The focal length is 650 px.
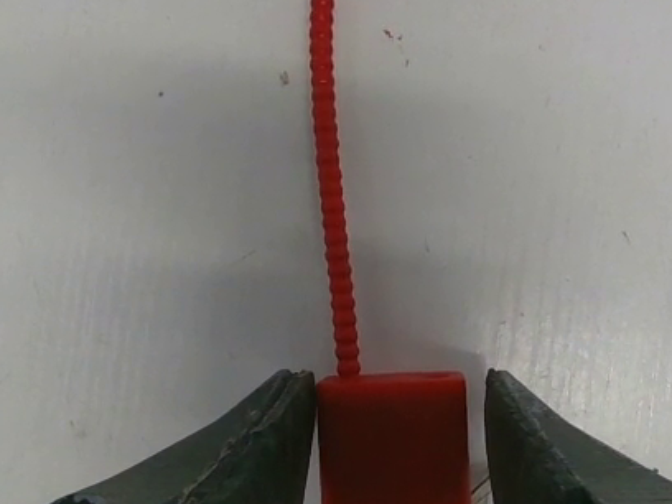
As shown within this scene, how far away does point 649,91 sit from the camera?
0.513 ft

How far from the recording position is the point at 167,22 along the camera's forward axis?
0.16 meters

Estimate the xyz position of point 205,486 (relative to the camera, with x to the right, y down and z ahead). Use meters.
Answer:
(-0.016, 0.030, 0.081)

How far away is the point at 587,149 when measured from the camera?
156 millimetres

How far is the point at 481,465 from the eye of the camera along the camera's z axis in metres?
0.15

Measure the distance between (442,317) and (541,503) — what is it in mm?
76

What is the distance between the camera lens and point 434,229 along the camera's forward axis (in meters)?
0.16

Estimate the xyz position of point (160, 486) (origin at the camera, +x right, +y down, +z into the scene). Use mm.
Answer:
(-22, 30, 81)

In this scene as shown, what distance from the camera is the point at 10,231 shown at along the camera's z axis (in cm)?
16.3

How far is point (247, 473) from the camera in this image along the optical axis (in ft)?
0.29

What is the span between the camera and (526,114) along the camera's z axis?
0.517ft

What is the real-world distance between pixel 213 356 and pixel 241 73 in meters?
0.07

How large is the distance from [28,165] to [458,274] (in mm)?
107

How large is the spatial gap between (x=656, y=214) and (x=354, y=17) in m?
0.09

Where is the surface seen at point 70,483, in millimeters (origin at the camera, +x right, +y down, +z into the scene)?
(-65, 56, 158)

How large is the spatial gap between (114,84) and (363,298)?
0.258 ft

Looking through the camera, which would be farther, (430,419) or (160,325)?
(160,325)

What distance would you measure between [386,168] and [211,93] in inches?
1.80

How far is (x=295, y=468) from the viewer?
127 millimetres

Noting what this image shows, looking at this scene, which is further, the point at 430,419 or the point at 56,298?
the point at 56,298
